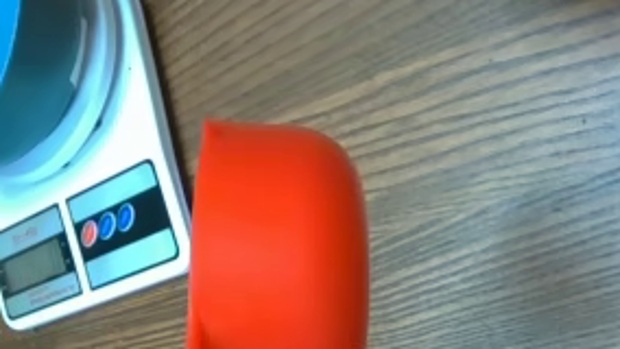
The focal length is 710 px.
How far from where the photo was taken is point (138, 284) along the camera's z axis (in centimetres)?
37.2

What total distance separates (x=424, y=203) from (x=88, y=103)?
183 millimetres

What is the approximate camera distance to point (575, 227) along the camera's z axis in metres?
0.293

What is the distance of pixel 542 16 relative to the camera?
311mm

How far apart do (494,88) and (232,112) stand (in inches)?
5.15

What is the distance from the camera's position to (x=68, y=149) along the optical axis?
0.380 m

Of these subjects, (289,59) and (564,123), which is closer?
(564,123)

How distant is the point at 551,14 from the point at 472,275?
111mm

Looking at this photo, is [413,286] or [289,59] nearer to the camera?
[413,286]

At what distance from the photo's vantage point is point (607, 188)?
290mm

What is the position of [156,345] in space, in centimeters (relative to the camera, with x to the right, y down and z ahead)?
(-8.5, 9.5, 37.8)

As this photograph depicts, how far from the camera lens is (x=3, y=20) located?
0.413m

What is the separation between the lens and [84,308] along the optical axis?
391 mm

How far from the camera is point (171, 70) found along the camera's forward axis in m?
0.398

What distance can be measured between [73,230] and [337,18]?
0.185 meters

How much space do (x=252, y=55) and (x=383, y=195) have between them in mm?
104

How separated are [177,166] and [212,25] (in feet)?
0.259

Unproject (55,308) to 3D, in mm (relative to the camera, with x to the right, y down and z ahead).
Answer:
(-150, 79, 397)

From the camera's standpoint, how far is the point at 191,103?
1.278 ft

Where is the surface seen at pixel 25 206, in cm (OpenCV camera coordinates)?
(-17.2, 1.8, 40.9)
